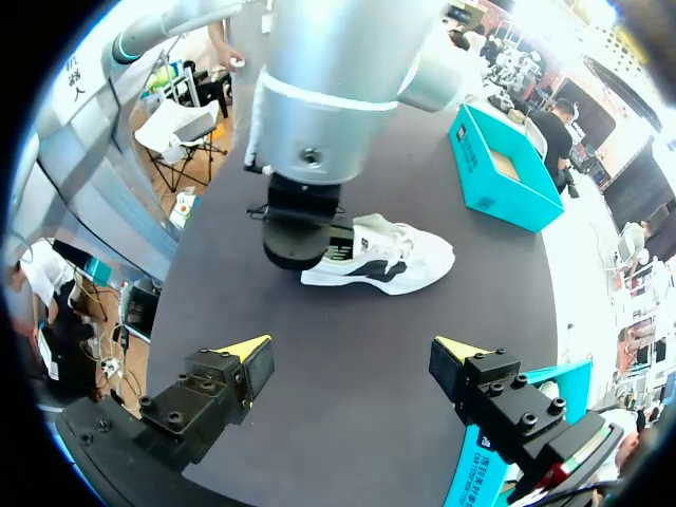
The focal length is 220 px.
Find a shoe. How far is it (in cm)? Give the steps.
Position in the image: (399, 259)
Edge pixels: (375, 286), (384, 217)
Size in pixels = sqrt((384 - 375)**2 + (286 - 217)**2) = 70 px
Real size ~ 11.3 cm
Depth = focal length * real size / size in pixels = 220 * 11.3 / 70 = 35.5 cm
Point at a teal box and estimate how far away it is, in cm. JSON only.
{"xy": [526, 203], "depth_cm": 43.0}
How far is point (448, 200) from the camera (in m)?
0.510
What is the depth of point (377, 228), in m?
0.335
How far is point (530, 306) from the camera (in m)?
0.422
